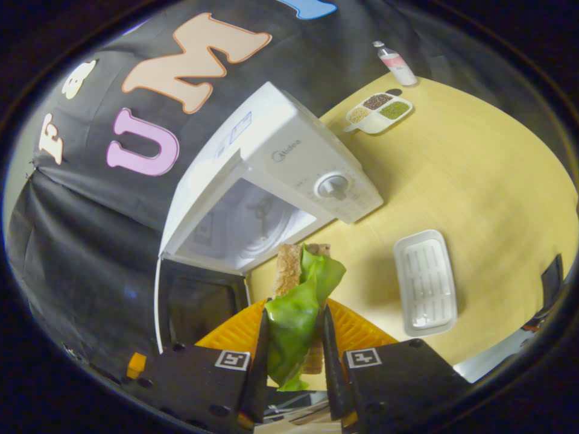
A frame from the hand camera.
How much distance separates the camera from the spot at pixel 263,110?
Roughly 0.20 m.

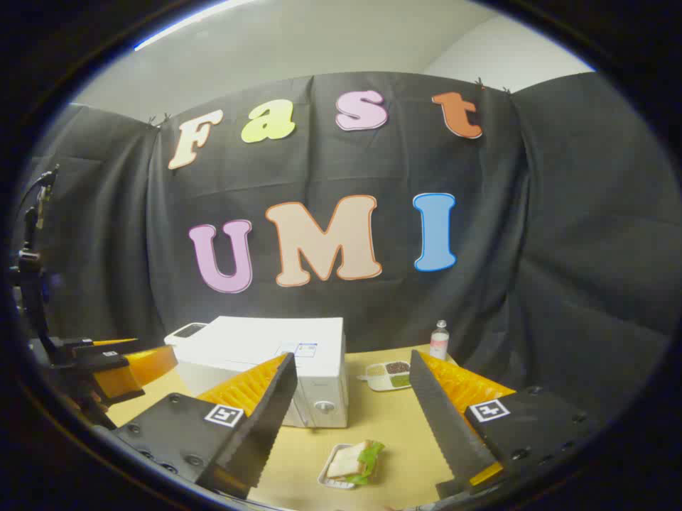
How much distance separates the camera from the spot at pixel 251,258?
Roughly 0.78 m.

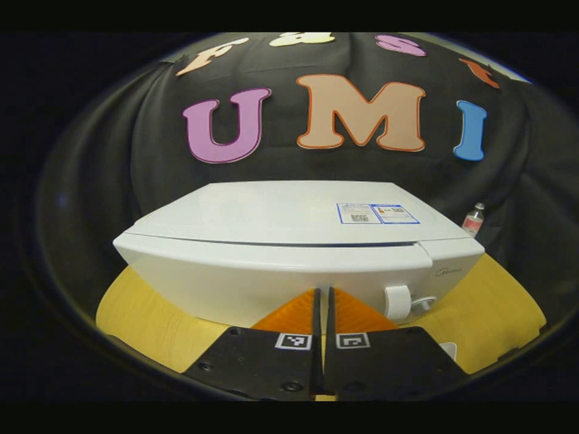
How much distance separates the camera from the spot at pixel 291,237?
Roughly 0.17 m.

